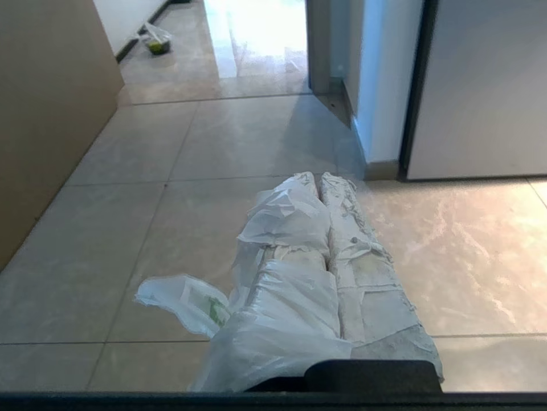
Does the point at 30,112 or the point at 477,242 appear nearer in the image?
the point at 477,242

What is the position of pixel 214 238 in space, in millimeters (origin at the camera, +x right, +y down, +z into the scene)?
(-175, 98, 1106)

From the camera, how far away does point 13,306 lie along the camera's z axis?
0.991 meters

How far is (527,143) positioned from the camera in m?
1.069

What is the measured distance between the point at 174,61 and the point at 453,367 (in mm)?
2098

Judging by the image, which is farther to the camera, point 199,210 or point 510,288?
point 199,210

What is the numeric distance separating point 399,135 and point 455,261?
41.0 cm

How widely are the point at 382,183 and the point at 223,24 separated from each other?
2035 millimetres

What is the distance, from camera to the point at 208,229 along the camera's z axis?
113.7 centimetres

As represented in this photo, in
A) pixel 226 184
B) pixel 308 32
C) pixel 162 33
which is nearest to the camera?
pixel 226 184

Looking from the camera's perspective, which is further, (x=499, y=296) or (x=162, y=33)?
(x=162, y=33)

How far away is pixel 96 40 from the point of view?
5.335ft

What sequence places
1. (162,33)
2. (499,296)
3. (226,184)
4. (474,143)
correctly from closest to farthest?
(499,296), (474,143), (226,184), (162,33)

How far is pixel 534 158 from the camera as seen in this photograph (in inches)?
43.52

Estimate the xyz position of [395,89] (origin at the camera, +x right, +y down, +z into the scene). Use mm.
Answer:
(343, -324, 1025)

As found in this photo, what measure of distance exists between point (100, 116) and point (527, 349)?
67.40 inches

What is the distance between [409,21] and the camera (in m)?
0.903

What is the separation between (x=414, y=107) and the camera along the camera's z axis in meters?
1.022

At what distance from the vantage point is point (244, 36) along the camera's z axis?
243.4cm

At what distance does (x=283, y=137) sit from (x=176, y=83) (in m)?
0.819

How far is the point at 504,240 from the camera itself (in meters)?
0.992

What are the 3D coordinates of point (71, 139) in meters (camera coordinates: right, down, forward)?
(-0.769, -0.250, 1.425)

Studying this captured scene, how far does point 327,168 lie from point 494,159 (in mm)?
527
